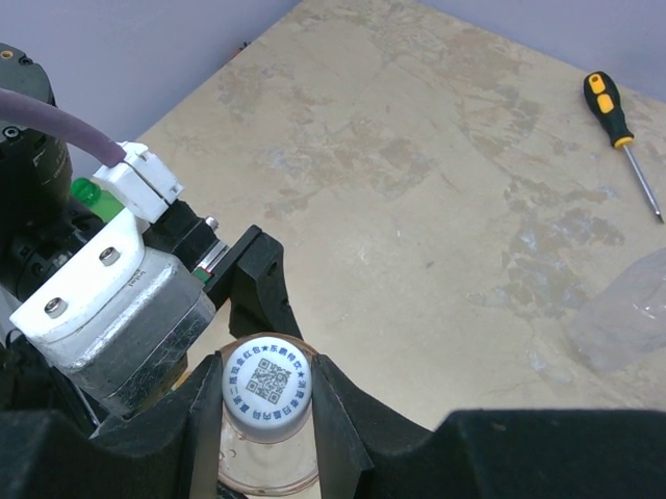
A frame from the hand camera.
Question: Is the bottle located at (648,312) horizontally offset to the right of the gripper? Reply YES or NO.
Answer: YES.

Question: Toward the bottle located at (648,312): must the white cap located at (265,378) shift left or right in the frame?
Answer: right

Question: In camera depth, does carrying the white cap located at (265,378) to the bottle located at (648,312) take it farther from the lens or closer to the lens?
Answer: farther

